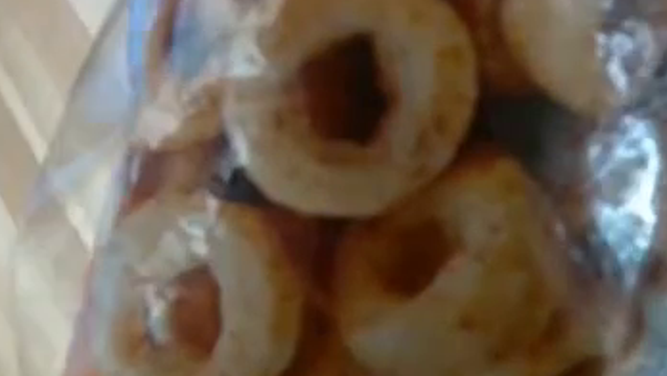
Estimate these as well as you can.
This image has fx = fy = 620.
Query: Estimate depth: the spot at pixel (230, 196).
[A] 3 centimetres
[B] 2 centimetres
[C] 6 centimetres
Result: [C]
Query: What's the distance from my viewpoint to the spot at pixel (0, 91)?
[A] 49 centimetres
[B] 32 centimetres
Result: [A]
Query: Please tell me the depth of the spot at pixel (273, 47) as seen from the camera.
[A] 6 centimetres
[B] 4 centimetres
[C] 11 centimetres
Result: [A]
